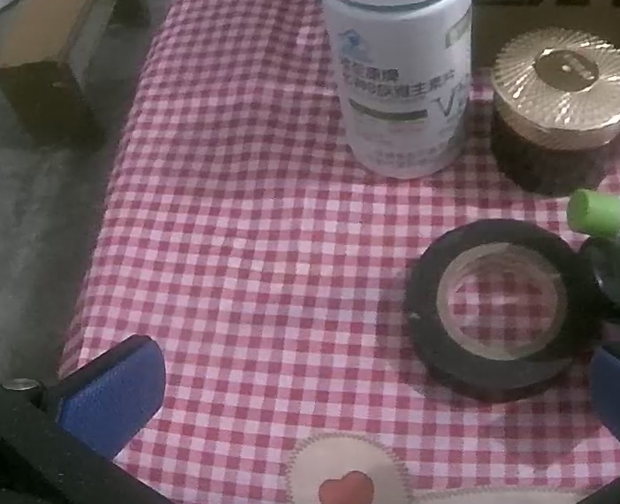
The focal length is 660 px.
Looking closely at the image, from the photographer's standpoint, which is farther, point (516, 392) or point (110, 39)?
point (110, 39)

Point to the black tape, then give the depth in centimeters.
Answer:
(500,307), 22.2 centimeters

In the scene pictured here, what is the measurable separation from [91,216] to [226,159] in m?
0.653

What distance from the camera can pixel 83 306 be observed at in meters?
0.261

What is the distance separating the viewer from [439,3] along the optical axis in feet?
0.631

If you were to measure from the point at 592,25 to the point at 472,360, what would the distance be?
157 mm

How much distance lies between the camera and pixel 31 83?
0.820 m

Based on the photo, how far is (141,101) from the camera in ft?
1.036

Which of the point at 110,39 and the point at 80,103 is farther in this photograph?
the point at 110,39

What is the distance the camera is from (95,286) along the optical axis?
261mm

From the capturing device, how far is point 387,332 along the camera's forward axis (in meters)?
0.231

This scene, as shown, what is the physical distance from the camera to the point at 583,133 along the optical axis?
8.43 inches

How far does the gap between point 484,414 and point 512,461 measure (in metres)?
0.019

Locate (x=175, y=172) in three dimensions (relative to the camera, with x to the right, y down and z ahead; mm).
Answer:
(-59, -34, 285)

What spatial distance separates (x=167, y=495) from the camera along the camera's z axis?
0.694 ft

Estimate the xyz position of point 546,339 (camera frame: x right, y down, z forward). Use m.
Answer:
(0.077, 0.030, 0.208)

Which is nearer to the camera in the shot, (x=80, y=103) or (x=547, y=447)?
(x=547, y=447)

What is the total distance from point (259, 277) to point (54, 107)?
72.9 centimetres
